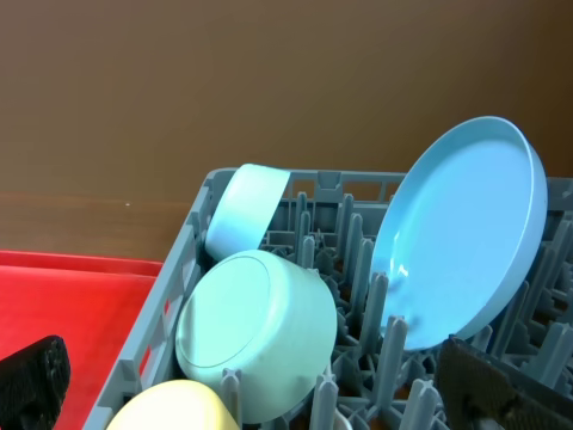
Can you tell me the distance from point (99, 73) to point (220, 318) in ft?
1.558

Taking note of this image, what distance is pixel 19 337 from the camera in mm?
336

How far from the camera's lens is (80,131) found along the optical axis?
0.591 m

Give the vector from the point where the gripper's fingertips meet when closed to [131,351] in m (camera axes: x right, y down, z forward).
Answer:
(-0.076, 0.040, 0.111)

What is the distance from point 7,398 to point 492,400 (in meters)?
0.092

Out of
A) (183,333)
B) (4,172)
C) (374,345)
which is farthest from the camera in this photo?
(4,172)

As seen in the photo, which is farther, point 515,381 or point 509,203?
point 509,203

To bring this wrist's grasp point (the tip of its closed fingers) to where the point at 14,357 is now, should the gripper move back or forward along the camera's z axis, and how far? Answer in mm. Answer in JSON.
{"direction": "back", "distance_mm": 22}

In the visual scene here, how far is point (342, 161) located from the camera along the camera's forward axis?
23.91 inches

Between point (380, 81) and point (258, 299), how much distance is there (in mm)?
425

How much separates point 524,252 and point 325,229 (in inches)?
11.64

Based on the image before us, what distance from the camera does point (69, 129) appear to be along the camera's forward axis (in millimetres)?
590

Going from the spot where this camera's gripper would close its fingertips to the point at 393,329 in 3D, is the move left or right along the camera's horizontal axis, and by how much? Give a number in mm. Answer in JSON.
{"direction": "right", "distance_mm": 77}

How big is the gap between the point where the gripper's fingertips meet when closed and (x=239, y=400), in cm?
13.9

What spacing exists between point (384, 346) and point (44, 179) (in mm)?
616

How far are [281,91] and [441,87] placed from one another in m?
0.225

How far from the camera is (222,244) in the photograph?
1.118 ft

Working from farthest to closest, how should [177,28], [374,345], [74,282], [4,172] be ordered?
[4,172], [177,28], [74,282], [374,345]

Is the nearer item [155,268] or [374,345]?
[374,345]

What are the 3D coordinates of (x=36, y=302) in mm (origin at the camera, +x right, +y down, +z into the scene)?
(-261, 92, 380)

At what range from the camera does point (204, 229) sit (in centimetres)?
38.4

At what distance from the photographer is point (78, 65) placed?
54.9 cm

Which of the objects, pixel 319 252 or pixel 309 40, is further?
pixel 309 40

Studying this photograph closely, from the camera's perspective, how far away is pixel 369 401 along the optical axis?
0.287 m

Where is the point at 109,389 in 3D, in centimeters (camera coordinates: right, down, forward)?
(-8.9, 8.8, 18.7)

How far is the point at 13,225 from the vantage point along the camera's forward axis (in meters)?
0.537

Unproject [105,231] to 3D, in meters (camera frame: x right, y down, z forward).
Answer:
(-0.259, 0.023, 0.533)
